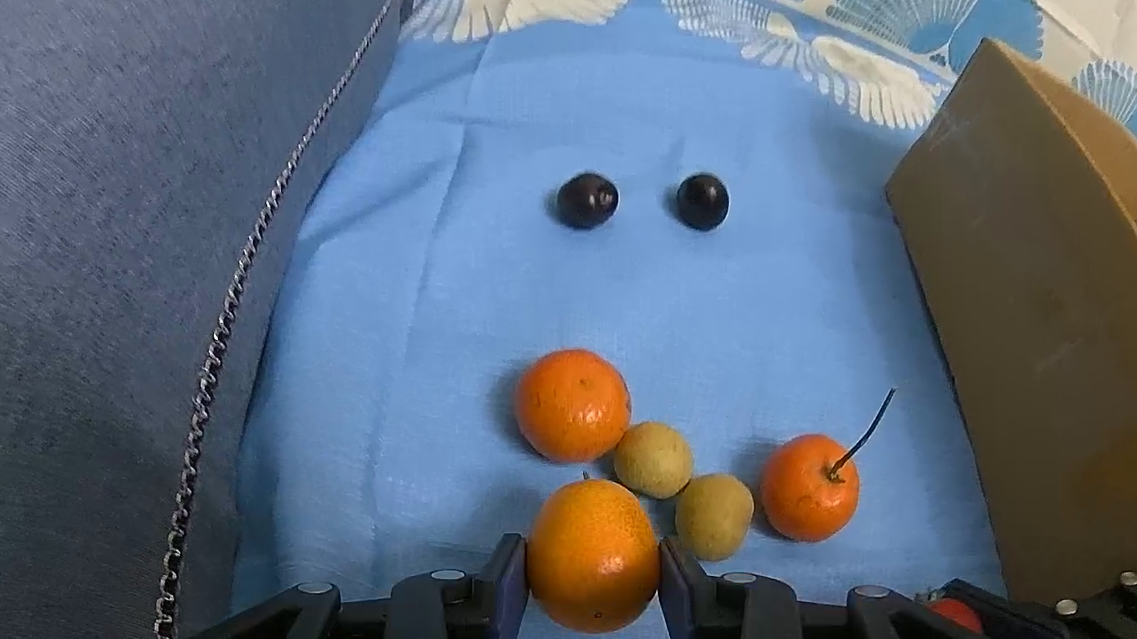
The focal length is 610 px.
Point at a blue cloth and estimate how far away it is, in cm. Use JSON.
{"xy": [433, 274], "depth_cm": 24.0}
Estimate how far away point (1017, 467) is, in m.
0.233
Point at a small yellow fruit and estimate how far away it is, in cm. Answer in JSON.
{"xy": [652, 459], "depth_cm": 20.1}
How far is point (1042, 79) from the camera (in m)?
0.259
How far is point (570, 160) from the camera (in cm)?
29.3
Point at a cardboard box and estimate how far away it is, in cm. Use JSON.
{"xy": [1103, 330], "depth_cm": 18.9}
